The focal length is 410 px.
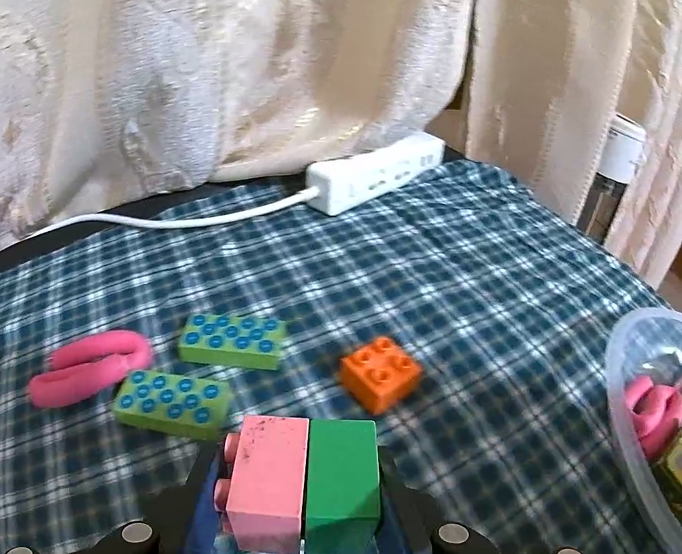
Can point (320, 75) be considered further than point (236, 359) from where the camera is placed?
Yes

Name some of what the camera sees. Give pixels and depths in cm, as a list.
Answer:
- woven checked cloth (457,311): 28.0 cm
- round tub (623,430): 17.2 cm

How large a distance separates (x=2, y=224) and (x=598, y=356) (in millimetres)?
543

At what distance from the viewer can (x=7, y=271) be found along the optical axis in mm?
302

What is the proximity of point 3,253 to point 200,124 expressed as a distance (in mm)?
250

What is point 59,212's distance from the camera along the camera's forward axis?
13.55 inches

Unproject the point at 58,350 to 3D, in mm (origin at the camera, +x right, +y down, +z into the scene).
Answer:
(-178, 40, 210)

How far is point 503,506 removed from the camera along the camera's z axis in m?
0.171

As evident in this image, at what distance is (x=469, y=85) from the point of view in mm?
477

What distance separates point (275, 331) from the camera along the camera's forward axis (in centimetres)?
23.7

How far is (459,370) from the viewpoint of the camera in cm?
23.8

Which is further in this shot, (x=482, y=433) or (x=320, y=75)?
(x=320, y=75)

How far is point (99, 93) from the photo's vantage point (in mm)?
258

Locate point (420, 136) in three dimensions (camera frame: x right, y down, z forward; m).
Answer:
(0.093, -0.163, 0.446)

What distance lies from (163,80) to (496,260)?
12.15 inches

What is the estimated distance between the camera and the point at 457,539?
6.9 cm

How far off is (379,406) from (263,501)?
5.05 inches

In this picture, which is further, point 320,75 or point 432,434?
point 320,75
